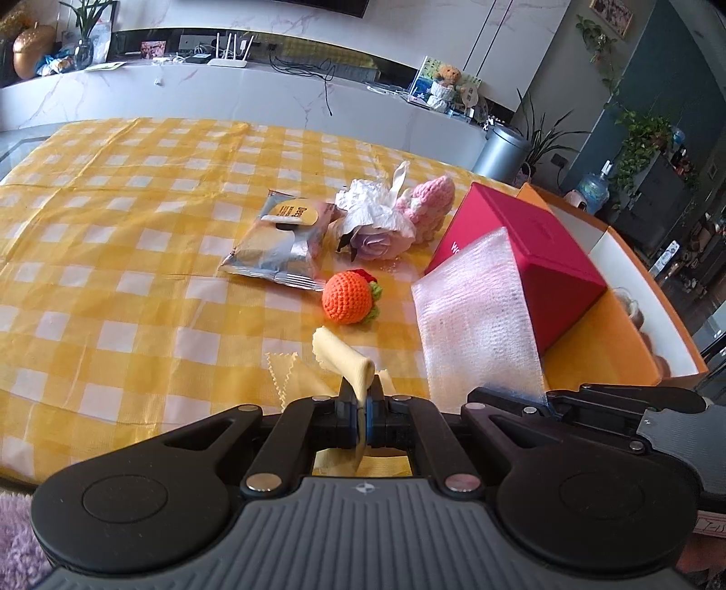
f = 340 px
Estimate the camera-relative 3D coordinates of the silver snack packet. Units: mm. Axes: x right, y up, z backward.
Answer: (-72, 47, -266)
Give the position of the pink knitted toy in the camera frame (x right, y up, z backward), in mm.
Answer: (69, 104, -337)
